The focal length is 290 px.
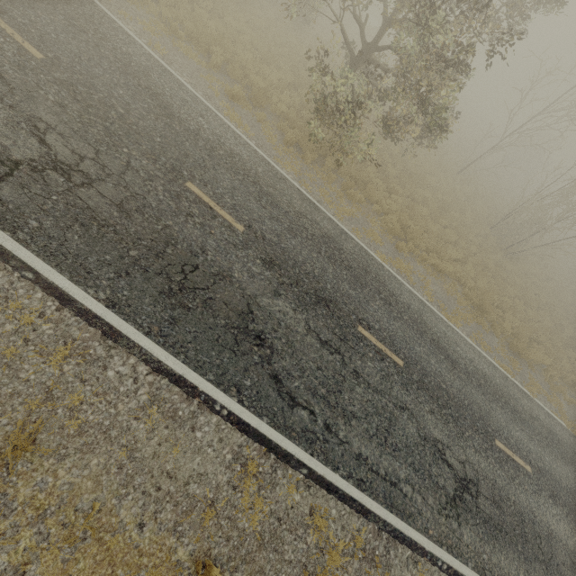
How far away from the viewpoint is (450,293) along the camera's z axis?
12.8 metres

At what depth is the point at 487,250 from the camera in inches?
685

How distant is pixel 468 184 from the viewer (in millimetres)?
24484

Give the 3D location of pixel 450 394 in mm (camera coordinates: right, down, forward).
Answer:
(4980, 3269, 8828)

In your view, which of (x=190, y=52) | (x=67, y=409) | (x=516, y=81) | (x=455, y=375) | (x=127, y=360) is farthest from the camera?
(x=516, y=81)

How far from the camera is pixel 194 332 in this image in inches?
218

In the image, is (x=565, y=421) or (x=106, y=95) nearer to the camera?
(x=106, y=95)

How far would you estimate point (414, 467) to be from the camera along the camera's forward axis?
22.4 ft

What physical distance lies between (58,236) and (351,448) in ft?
23.0

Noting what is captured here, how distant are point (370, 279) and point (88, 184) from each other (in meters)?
7.89

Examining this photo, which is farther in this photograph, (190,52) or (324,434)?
(190,52)

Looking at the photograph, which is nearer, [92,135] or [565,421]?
[92,135]

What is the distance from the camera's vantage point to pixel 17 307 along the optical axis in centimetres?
438

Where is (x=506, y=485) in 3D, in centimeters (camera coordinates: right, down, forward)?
(624, 565, 823)

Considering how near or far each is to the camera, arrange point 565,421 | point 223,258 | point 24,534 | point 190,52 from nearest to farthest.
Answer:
point 24,534 < point 223,258 < point 190,52 < point 565,421

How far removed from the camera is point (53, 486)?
3.77 meters

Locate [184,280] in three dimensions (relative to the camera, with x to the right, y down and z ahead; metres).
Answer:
(-2.11, -0.16, 5.90)

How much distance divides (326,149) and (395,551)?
527 inches

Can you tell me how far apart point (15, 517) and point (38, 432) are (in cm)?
93

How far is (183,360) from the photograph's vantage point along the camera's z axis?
5215mm

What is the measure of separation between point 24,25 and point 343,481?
12.4m

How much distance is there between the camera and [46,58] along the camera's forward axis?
6602 mm
